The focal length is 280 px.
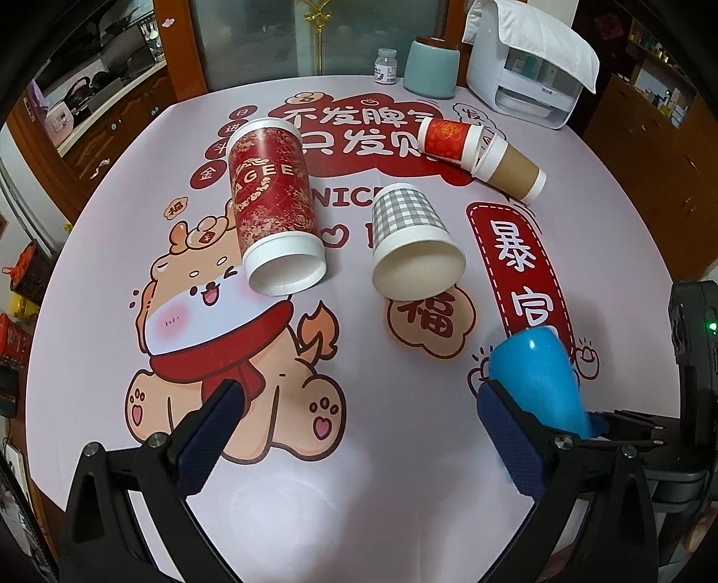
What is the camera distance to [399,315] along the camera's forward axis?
0.227 meters

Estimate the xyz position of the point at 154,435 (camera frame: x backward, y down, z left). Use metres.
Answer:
(-0.065, 0.044, 0.067)

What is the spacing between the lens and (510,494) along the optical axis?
0.528ft

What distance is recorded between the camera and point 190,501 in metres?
0.149

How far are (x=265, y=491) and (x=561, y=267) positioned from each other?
0.374 m

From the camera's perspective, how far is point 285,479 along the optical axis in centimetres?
16.7

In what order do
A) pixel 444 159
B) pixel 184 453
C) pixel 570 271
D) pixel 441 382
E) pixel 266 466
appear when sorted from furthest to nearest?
1. pixel 444 159
2. pixel 570 271
3. pixel 441 382
4. pixel 266 466
5. pixel 184 453

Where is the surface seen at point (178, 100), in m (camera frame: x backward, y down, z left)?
(-0.466, -0.544, 0.478)

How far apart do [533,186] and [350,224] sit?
0.226 metres

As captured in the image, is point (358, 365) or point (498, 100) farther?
point (498, 100)

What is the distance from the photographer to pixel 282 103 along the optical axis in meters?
0.405

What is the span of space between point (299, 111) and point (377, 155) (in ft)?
0.642

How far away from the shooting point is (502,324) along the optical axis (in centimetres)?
22.7

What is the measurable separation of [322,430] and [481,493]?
137 millimetres

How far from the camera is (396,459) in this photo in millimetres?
177

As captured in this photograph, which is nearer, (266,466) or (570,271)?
(266,466)

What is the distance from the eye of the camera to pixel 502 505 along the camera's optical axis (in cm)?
15.7

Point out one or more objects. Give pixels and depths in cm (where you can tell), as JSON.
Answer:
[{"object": "round table", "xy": [359, 493], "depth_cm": 16.5}, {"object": "small jar", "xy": [386, 66]}, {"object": "white appliance", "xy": [525, 67]}, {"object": "teal canister", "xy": [432, 67]}]
